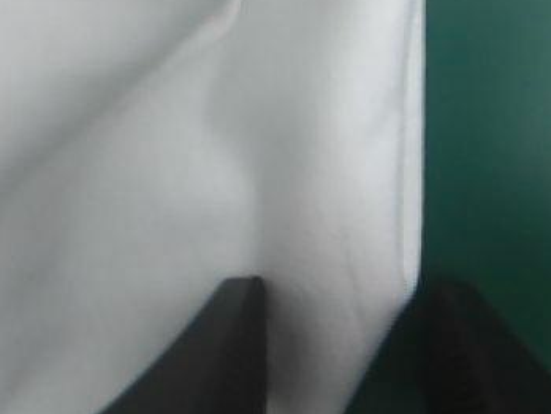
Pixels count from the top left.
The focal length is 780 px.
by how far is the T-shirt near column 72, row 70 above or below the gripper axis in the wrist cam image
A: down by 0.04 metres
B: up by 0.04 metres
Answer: B: up by 0.04 metres
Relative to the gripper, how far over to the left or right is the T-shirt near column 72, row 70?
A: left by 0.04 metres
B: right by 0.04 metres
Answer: A: left by 0.04 metres
